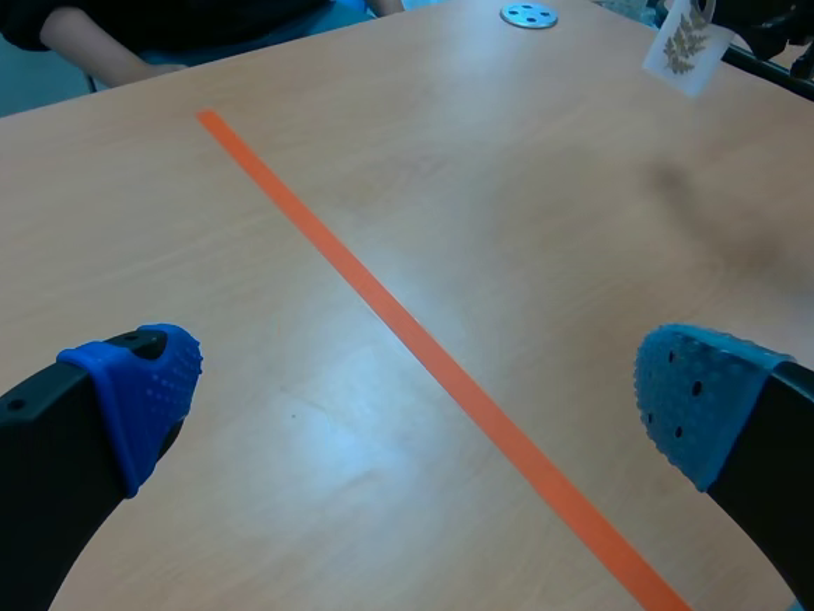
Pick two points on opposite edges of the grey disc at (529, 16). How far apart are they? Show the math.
Real size ≈ 7.5 cm
Edge pixels: (502, 16), (556, 16)
Apparent size = 556 - 502 = 54 px
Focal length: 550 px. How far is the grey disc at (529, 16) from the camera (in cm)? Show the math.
Depth = focal length · real size / apparent size = 550 · 7.5 / 54 = 76.4 cm
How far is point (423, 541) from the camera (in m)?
0.299
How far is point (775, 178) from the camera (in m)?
0.530
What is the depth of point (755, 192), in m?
0.514
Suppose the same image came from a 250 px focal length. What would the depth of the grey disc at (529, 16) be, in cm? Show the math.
Depth = focal length · real size / apparent size = 250 · 7.5 / 54 = 34.7 cm
